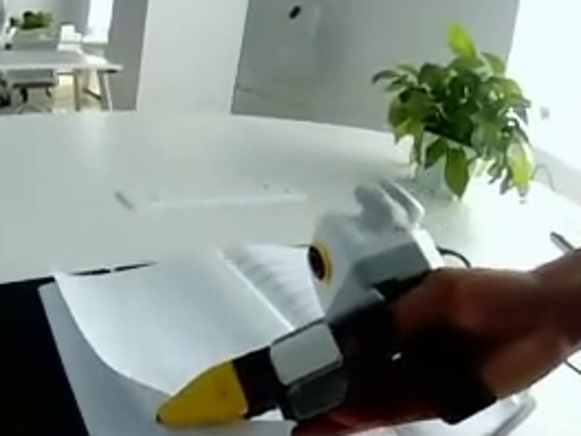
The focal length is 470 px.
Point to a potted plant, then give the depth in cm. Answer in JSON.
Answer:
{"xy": [461, 109], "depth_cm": 91.8}

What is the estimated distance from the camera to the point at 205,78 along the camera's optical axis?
10.078 ft

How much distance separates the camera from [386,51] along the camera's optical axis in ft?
9.607

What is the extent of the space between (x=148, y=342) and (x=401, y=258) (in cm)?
19.5

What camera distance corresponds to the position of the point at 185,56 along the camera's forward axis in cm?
289.2

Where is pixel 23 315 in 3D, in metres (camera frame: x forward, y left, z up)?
(0.317, 0.210, -0.074)

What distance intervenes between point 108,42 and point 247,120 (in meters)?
2.264

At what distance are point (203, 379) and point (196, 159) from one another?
2.059ft

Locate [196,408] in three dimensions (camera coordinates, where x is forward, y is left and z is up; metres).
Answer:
(0.222, 0.046, -0.098)

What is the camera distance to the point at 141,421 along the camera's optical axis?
25.7 cm

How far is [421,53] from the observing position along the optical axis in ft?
9.054

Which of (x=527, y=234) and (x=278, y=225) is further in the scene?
(x=527, y=234)

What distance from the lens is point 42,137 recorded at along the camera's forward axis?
788mm

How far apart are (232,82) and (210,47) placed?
1.075 feet

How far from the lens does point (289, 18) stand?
3.431m

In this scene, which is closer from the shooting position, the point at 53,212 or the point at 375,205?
the point at 375,205

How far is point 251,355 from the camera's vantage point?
232 mm

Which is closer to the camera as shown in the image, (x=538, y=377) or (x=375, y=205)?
(x=538, y=377)
